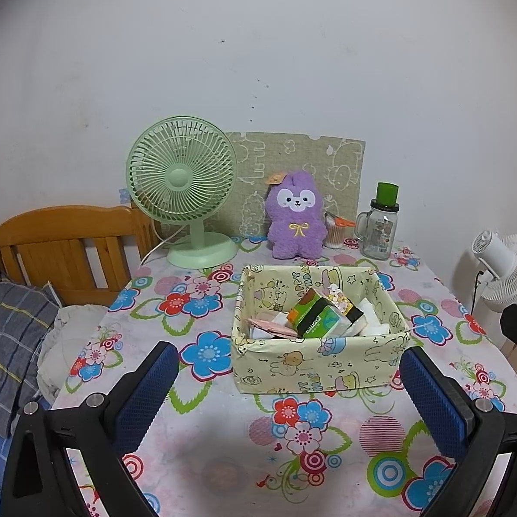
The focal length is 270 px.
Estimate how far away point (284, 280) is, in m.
0.389
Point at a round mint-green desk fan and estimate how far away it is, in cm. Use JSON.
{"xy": [183, 186], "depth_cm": 43.8}
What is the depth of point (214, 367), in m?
0.335
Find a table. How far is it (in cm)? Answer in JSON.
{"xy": [433, 281], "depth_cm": 55.8}
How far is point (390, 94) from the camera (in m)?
0.573
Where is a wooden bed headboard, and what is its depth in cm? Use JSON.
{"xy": [59, 242], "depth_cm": 64.3}
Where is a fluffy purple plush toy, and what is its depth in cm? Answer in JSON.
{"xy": [296, 221], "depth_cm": 60.2}
